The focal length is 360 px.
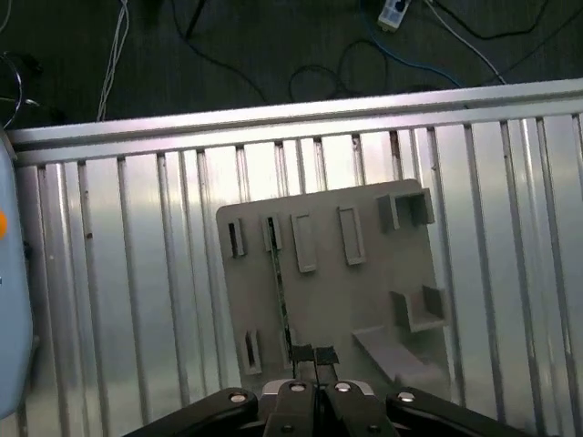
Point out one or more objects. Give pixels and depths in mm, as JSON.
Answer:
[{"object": "ribbed aluminium table", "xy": [138, 274], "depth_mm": 359}, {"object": "grey fixture plate", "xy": [355, 291], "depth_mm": 356}]

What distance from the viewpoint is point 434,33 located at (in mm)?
1259

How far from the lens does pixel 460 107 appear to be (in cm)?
38.0

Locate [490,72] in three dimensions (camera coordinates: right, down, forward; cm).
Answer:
(70.6, -53.4, 126.4)

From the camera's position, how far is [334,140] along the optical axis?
0.371 m

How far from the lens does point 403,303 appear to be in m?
0.330

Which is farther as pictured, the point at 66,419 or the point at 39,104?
the point at 39,104

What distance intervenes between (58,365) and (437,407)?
378mm

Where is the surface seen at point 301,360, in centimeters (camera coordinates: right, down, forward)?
(0.4, 5.7, 15.0)

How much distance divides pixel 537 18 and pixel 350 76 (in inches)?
28.56

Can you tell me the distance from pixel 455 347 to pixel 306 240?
0.625 ft

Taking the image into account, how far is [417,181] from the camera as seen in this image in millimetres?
367

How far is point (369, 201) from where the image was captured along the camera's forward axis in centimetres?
36.1

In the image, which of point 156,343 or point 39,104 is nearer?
point 156,343

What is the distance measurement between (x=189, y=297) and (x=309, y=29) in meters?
1.165

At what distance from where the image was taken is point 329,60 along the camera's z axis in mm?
1240

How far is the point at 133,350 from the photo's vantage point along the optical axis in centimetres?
35.5

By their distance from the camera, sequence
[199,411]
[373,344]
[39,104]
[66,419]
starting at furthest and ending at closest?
[39,104] > [66,419] > [373,344] > [199,411]
